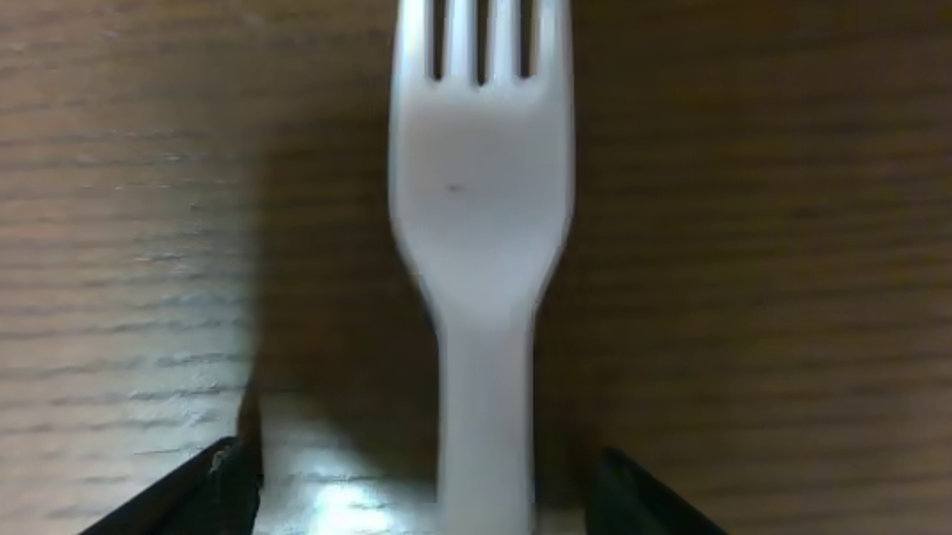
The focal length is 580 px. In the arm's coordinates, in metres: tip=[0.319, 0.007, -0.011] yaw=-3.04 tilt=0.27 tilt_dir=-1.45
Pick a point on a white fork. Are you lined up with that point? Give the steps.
White fork: pixel (484, 229)
Where the gripper would land: (412, 480)
Gap right in the picture: about 0.009 m
Gap up in the picture: about 0.043 m
Picture right, in the arm's axes = (cos(yaw), sin(yaw)) = (cos(-3.04), sin(-3.04)) = (-0.995, -0.101)
Picture up, in the arm's axes = (-sin(yaw), cos(yaw)) = (0.101, -0.995)
Move = gap right * picture right + gap up * picture up = 0.009 * (-0.995, -0.101) + 0.043 * (0.101, -0.995) = (-0.005, -0.044) m
Goal = tip + move = (0.319, 0.007) + (-0.005, -0.044) = (0.314, -0.037) m
Length of the move = sqrt((-0.005)^2 + (-0.044)^2) = 0.044 m
Lined up (within 0.02 m)? 0.044 >= 0.02, so no
